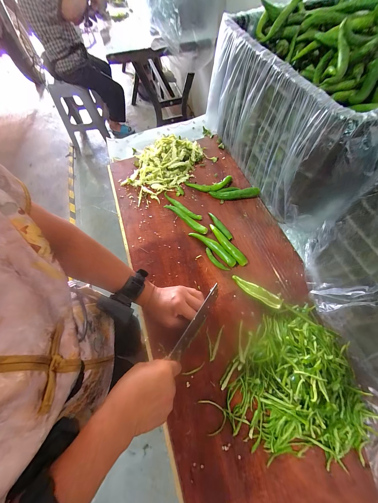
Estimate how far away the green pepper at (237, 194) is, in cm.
51.2
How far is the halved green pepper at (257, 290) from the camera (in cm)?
40.7
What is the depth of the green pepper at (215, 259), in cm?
44.5
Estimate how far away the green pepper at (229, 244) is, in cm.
46.4
